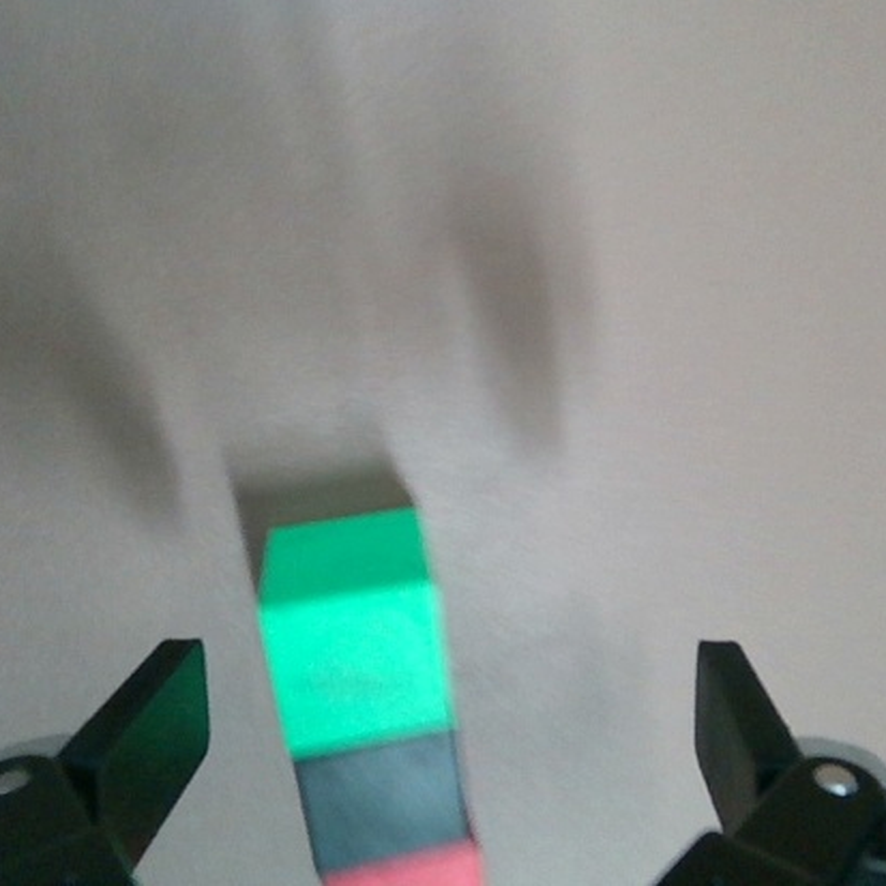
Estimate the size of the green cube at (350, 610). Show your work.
True size: about 4.6 cm
Opposite edges: (335, 519), (372, 743)
Apparent size = sqrt((372 - 335)^2 + (743 - 519)^2) = 227 px
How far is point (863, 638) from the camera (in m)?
0.24
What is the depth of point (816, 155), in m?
0.20
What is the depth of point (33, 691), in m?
0.19
